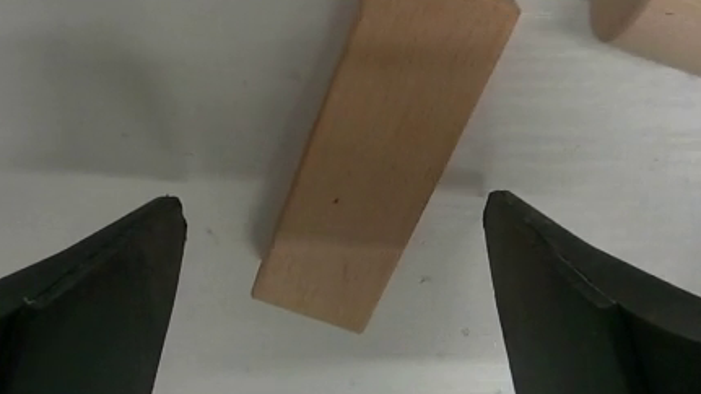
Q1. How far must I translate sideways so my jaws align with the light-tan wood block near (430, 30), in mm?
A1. Around 20 millimeters right.

